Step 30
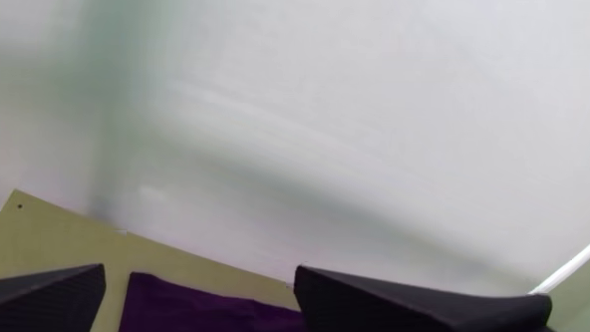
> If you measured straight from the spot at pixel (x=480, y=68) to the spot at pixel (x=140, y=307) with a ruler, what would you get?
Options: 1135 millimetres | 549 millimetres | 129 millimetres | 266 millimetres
549 millimetres
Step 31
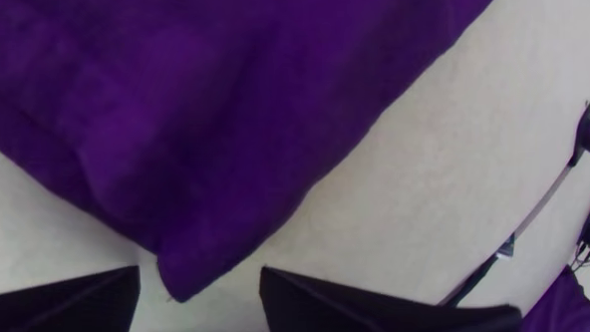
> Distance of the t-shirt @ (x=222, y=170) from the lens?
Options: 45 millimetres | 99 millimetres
99 millimetres
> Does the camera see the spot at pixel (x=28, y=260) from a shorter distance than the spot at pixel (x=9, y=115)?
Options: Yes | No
No
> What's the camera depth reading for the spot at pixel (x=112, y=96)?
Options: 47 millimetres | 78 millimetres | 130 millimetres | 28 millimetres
78 millimetres
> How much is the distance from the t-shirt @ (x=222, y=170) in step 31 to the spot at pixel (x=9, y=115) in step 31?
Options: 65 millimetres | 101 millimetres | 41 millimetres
65 millimetres
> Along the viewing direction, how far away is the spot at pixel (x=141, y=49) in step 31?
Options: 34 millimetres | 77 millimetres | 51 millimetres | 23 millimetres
77 millimetres
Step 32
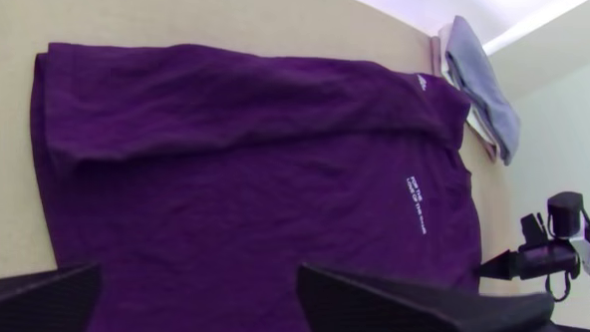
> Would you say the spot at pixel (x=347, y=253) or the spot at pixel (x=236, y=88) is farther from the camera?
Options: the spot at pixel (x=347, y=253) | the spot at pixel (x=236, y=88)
the spot at pixel (x=347, y=253)
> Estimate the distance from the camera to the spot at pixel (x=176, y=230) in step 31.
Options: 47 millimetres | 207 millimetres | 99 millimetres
99 millimetres
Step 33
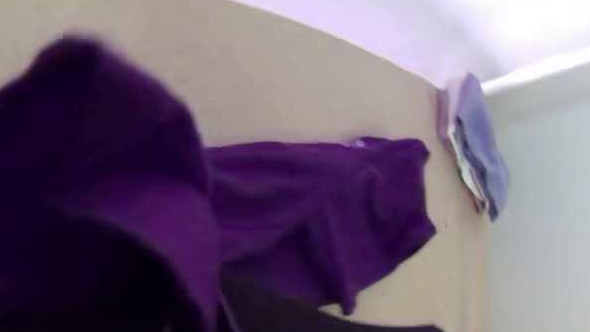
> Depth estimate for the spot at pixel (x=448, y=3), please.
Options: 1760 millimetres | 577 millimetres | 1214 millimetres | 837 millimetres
577 millimetres
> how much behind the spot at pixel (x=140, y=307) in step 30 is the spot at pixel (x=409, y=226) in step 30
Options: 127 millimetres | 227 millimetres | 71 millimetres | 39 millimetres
227 millimetres
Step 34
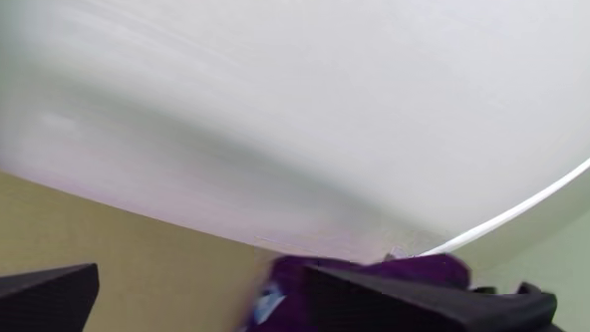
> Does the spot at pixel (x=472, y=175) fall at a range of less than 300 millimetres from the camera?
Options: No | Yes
No
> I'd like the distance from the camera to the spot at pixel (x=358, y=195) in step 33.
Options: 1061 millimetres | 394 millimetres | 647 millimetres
394 millimetres
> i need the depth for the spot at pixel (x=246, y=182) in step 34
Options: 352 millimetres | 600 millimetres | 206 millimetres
600 millimetres
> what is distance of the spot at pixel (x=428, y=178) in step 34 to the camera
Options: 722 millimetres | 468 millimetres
722 millimetres
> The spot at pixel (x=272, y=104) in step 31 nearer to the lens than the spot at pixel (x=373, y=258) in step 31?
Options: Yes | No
Yes
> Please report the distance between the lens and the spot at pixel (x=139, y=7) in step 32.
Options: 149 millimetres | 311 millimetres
311 millimetres
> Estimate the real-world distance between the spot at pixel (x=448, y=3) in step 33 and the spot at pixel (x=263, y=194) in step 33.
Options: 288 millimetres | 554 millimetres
554 millimetres
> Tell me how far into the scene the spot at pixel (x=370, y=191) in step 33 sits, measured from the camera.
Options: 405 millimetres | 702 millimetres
405 millimetres
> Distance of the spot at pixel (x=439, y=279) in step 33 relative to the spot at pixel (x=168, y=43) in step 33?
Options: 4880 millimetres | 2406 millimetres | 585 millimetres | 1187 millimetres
585 millimetres
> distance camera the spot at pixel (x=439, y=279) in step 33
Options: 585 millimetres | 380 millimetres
585 millimetres
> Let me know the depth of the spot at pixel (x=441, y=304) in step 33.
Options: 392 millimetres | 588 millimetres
588 millimetres
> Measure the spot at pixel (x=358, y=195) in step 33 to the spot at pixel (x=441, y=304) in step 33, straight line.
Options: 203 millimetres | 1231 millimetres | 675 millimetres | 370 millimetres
370 millimetres
